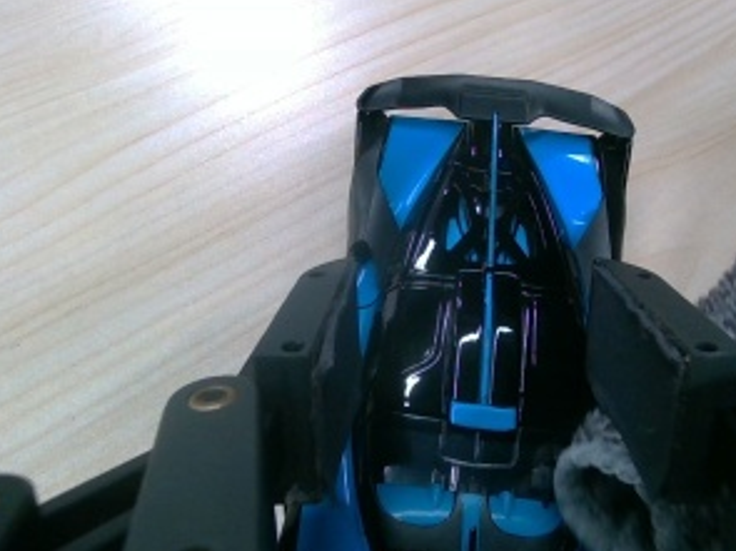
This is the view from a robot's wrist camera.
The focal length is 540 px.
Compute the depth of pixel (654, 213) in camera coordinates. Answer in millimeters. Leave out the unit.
154
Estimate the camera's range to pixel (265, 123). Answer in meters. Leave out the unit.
0.176
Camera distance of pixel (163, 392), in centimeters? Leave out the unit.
13.3
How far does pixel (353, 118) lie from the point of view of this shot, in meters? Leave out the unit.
0.176
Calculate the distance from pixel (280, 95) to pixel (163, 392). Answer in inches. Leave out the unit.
4.0
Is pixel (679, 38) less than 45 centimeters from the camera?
yes
